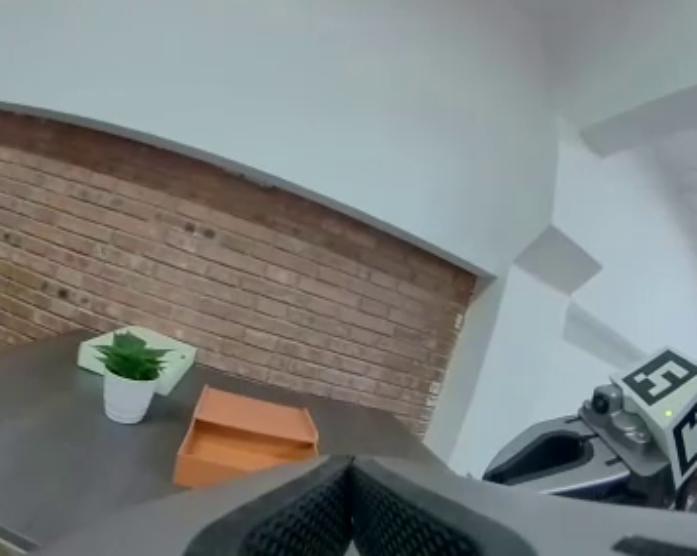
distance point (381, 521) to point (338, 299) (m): 1.025
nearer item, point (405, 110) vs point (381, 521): point (381, 521)
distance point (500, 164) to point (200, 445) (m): 1.433
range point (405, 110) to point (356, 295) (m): 0.738
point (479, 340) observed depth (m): 1.123
